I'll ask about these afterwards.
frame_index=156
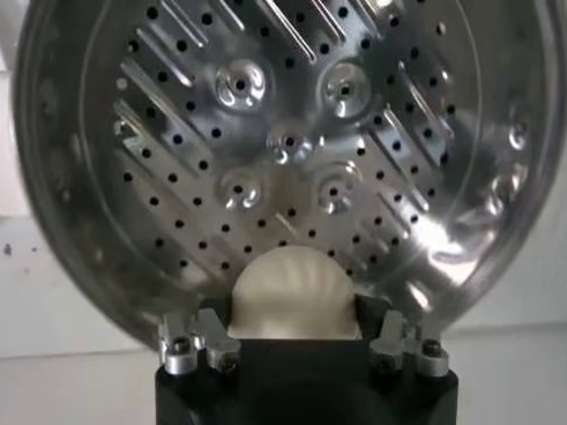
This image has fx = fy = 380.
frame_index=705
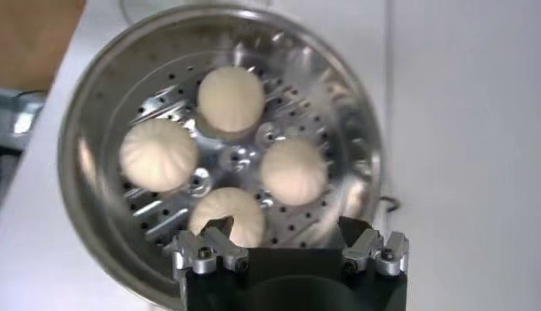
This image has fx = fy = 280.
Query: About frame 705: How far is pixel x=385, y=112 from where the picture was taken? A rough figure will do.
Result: The depth is 57cm.
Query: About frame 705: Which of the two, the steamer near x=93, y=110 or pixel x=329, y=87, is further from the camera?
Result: That would be pixel x=329, y=87.
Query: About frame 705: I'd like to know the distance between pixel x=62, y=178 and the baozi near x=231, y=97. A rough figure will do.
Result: I'd say 17cm.
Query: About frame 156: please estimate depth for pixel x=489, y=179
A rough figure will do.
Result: It's about 26cm away.
